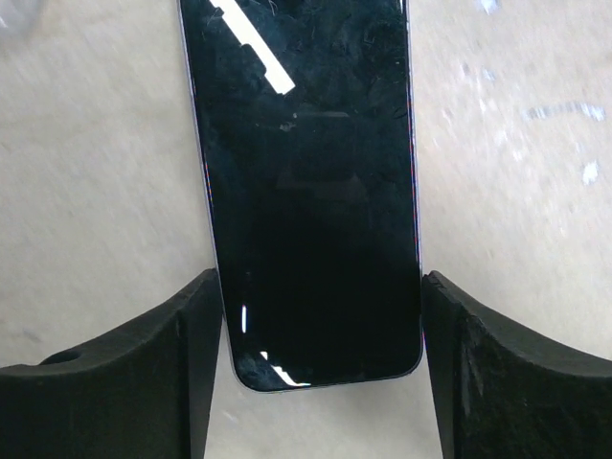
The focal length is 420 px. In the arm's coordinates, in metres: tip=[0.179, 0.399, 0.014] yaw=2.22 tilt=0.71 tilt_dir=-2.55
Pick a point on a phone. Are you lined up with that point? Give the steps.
Phone: pixel (299, 61)
Spot straight below the gripper: (324, 279)
Offset right in the image: about -0.007 m
Offset up in the image: about 0.073 m
Image right, in the arm's axes = (cos(yaw), sin(yaw)) = (cos(2.22), sin(2.22)) = (-0.605, 0.797)
Image up, in the arm's axes = (-sin(yaw), cos(yaw)) = (-0.797, -0.605)
Move = offset right * image right + offset up * image up = -0.007 * (-0.605, 0.797) + 0.073 * (-0.797, -0.605) = (-0.054, -0.050) m
Goal = tip + move = (0.179, 0.399) + (-0.054, -0.050) = (0.125, 0.349) m
Length of the move = sqrt((-0.054)^2 + (-0.050)^2) = 0.074 m
Lined up (within 0.02 m)? 0.074 >= 0.02, so no
